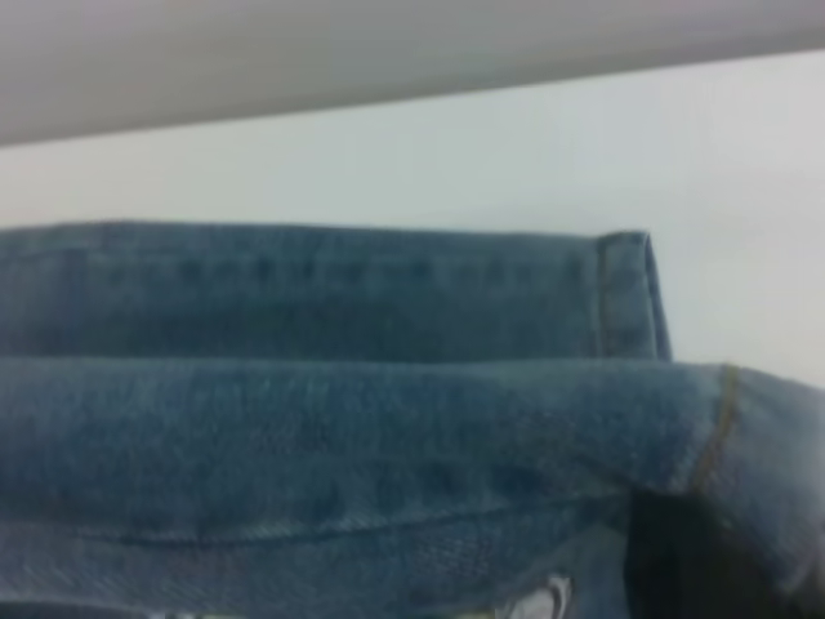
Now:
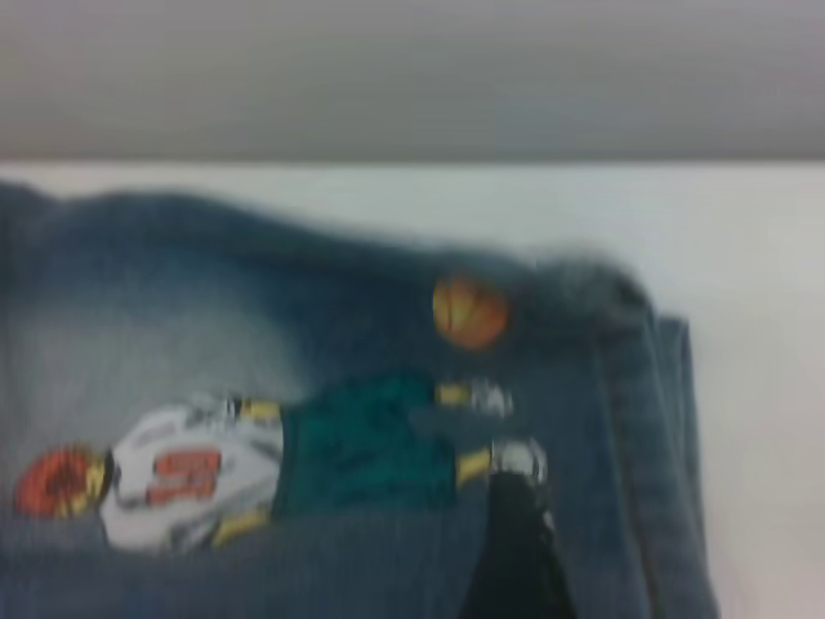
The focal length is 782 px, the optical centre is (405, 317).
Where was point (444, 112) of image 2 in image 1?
[398, 47]
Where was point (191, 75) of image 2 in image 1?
[144, 42]
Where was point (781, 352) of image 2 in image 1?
[739, 249]
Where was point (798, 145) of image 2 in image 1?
[750, 34]
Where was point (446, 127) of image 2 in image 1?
[403, 60]
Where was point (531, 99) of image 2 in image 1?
[482, 23]
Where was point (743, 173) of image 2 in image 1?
[694, 73]
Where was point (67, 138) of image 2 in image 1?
[35, 119]
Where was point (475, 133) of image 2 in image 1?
[431, 63]
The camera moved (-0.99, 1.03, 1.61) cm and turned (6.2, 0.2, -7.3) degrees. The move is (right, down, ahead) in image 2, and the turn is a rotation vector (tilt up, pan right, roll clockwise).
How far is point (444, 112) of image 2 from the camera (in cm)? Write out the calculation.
Same point in image 1: (398, 47)
Lens distortion: small
Without the rotation = (398, 47) rotated by (-6.2, -0.2, 7.3) degrees = (424, 140)
Shift in y = 140 − 112 = 28 px
Pixels from centre = 140 − 317 = -177 px
Depth = (focal length × move down − pixels from centre × move ahead) ÷ shift = (782 × 1.03 − (-177) × 1.61) ÷ 28 = (805.46 − (-284.97)) ÷ 28 = 1090.43 ÷ 28 = 38.9 cm
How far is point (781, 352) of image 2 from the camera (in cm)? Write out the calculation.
Same point in image 1: (739, 249)
Lens distortion: small
Without the rotation = (739, 249) rotated by (-6.2, -0.2, 7.3) degrees = (736, 376)
Shift in x = 736 − 781 = -45 px
Pixels from centre = 736 − 405 = 331 px
Depth = (focal length × move right − pixels from centre × move ahead) ÷ shift = (782 × (-0.99) − 331 × 1.61) ÷ (-45) = (-774.18 − 532.91) ÷ (-45) = -1307.09 ÷ (-45) = 29.0 cm
